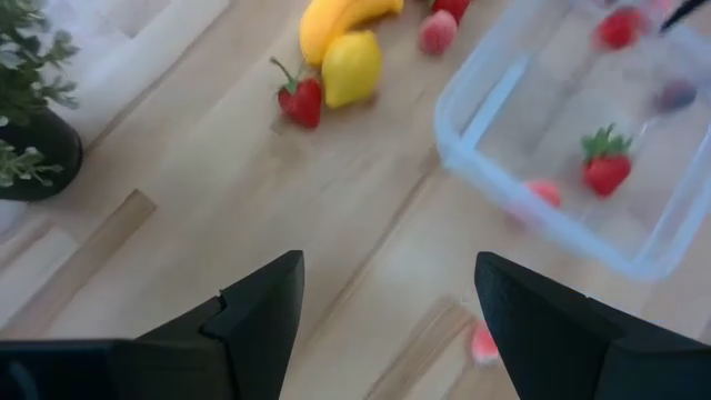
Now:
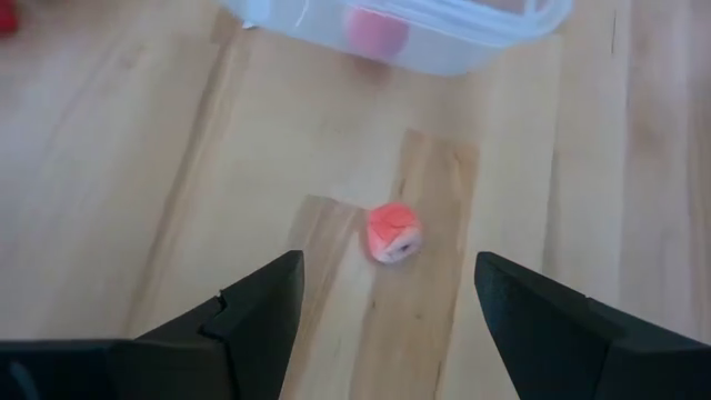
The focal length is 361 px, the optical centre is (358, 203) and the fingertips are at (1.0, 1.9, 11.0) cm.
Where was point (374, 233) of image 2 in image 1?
[479, 342]
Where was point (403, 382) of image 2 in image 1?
out of view
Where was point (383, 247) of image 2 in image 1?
[483, 354]
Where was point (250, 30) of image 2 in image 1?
[445, 170]
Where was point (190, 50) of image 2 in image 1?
[403, 170]
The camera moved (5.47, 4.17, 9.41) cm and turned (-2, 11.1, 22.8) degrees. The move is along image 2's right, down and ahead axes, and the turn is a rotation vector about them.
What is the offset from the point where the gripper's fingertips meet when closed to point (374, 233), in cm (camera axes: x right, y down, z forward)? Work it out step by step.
In image 1: (479, 342)
Lens distortion: small
Without the rotation = (479, 342) rotated by (2, -11.1, -22.8) degrees = (444, 280)
Shift in x = 444 - 374 = 70 px
Pixels from centre = 444 - 358 = 86 px
Depth = (focal length * move right - pixels from centre * move ahead) / shift = (361 * 5.47 - 86 * 9.41) / 70 = (1974.67 - 809.26) / 70 = 1165.41 / 70 = 16.6 cm
Right of the camera = (x - centre x) * depth / focal length = (374 - 358) * 16.6 / 361 = 0.7 cm
Down from the camera = (y - centre y) * depth / focal length = (233 - 203) * 16.6 / 361 = 1.4 cm
Offset = (right, down, depth) - fingertips = (0.7, 1.4, 16.6) - (1.0, 1.9, 11.0) = (-0.3, -0.5, 5.6) cm
Between the fingers? no
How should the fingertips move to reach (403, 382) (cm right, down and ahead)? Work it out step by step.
In image 1: out of view, so can't triangulate
Estimated depth ≈ 16.6 cm
Right of the camera = (x - centre x) * depth / focal length = (403 - 358) * 16.6 / 361 = 2.1 cm
Down from the camera = (y - centre y) * depth / focal length = (382 - 203) * 16.6 / 361 = 8.2 cm
Offset = (right, down, depth) - fingertips = (2.1, 8.2, 16.6) - (1.0, 1.9, 11.0) = (1.1, 6.3, 5.6) cm
Between the fingers? no
